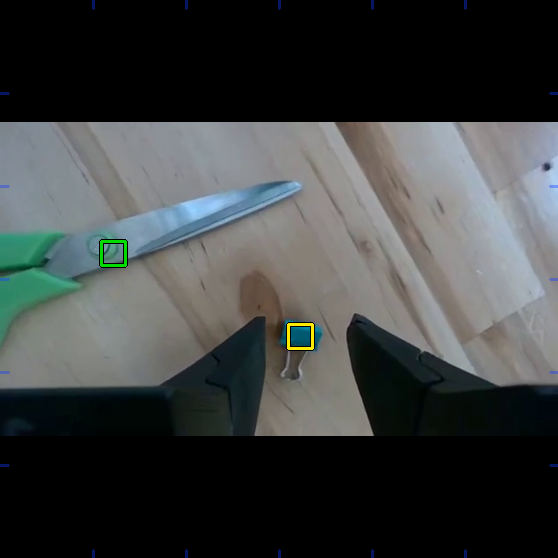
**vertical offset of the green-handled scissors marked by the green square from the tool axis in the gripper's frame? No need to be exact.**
0.03 meters up

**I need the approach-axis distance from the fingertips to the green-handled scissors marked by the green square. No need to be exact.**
0.01 meters

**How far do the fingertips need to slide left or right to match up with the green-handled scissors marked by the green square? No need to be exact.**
0.08 meters left

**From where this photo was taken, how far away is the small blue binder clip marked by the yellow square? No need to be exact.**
0.12 meters

